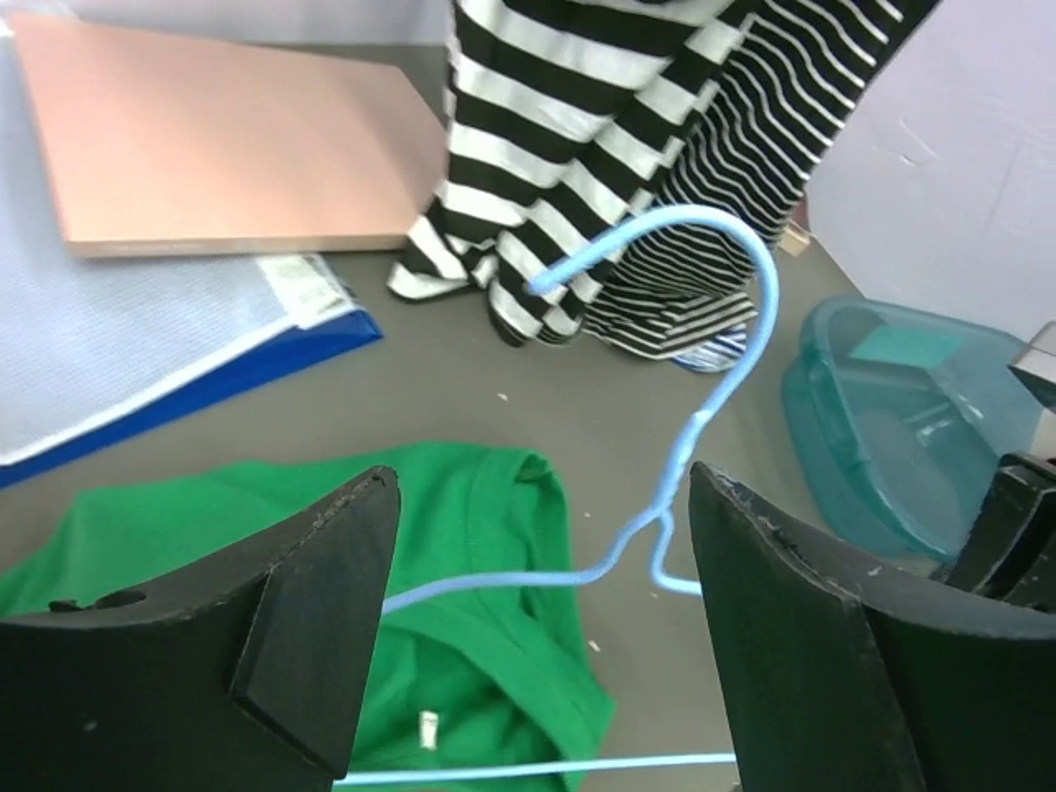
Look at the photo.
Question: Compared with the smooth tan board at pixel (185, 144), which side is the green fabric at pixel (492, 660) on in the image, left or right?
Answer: Right

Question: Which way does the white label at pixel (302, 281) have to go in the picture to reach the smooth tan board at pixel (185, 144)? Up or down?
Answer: Up

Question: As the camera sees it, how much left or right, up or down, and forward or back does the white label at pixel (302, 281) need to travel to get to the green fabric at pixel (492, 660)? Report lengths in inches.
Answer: 5.5 inches right; 8.7 inches down; 4.2 inches back

